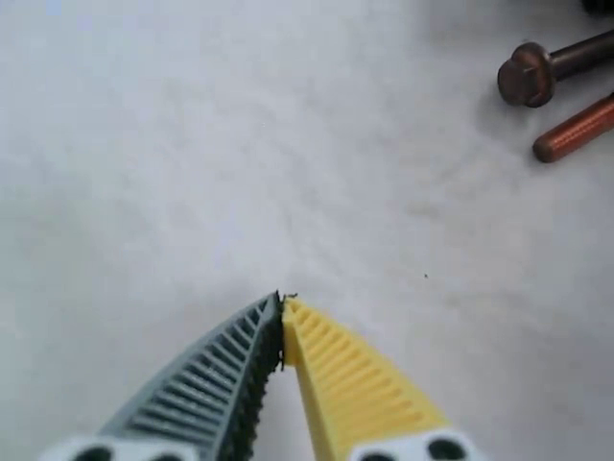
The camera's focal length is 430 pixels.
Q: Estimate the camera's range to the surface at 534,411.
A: 13.2 centimetres
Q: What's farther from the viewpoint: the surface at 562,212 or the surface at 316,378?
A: the surface at 562,212
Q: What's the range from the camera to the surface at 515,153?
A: 15.5 centimetres
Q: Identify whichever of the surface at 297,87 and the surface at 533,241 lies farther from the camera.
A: the surface at 297,87
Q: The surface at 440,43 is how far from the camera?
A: 17.1 centimetres
